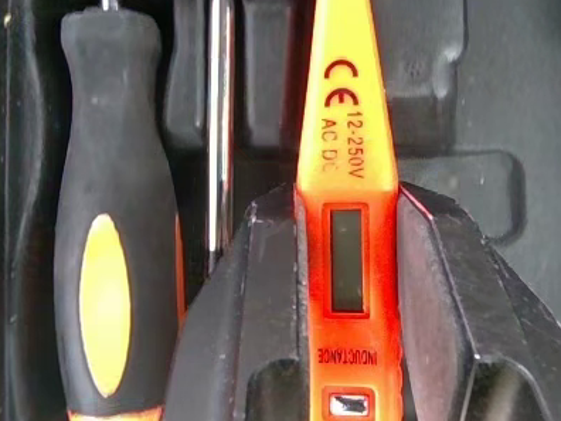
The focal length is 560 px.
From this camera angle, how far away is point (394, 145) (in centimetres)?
10.5

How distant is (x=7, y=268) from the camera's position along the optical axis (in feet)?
0.350

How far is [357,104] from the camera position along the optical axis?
0.094 metres

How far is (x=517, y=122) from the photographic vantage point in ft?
0.384

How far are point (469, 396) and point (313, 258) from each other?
0.125 feet

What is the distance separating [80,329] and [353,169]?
0.055 metres

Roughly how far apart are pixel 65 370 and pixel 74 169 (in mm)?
36

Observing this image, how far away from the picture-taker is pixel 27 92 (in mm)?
107

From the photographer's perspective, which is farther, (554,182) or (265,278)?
(554,182)

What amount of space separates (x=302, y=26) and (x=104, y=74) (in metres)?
0.038

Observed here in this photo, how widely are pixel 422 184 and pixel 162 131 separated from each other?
0.055m

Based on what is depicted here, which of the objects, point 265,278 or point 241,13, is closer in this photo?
point 265,278

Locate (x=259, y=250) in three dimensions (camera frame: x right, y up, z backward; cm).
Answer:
(-0.3, -0.6, -8.2)

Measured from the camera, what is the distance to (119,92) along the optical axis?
4.11 inches

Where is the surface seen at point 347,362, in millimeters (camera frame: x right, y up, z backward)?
(11, -25, -94)

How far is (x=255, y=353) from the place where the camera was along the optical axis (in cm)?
6.2

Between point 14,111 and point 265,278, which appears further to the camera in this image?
point 14,111

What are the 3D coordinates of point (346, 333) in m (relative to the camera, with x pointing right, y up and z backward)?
(0.011, -0.020, -0.094)

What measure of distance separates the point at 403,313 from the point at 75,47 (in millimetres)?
75

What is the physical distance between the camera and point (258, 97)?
4.18 inches

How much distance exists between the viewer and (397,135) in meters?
0.102
